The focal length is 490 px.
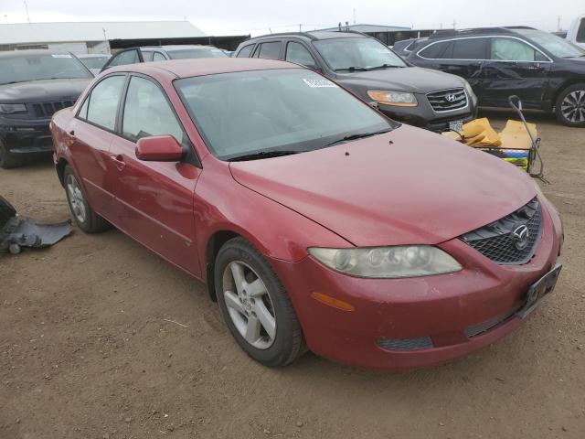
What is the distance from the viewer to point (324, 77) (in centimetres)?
392

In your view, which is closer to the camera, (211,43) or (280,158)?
(280,158)

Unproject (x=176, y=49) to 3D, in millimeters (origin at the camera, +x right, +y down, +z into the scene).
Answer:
(-2359, -3459, 10094)

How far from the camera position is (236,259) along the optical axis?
8.51ft

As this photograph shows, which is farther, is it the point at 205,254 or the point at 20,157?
the point at 20,157

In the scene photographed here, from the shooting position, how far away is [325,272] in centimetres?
214

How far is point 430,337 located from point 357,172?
0.93m

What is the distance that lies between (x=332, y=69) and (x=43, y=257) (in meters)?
4.71

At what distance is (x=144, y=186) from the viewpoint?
329 centimetres

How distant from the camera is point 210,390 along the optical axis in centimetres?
257

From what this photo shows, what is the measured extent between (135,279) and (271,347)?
65.5 inches

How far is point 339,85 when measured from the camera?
3.87 metres

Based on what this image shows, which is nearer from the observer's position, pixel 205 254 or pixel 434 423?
pixel 434 423

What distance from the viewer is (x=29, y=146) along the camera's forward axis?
709cm

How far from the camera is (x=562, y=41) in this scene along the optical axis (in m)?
9.13

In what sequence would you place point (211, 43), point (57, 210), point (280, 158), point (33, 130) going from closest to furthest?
point (280, 158) → point (57, 210) → point (33, 130) → point (211, 43)

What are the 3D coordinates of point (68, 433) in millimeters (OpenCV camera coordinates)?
(-1072, 1024, 2363)

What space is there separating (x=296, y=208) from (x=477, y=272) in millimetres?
852

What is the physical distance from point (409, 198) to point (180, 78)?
179 centimetres

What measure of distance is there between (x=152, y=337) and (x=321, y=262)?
1.46 metres

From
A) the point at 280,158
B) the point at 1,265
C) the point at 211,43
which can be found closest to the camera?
the point at 280,158

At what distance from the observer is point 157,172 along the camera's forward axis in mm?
3125

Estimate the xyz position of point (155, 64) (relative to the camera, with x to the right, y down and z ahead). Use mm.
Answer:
(-1010, -1145, 3656)
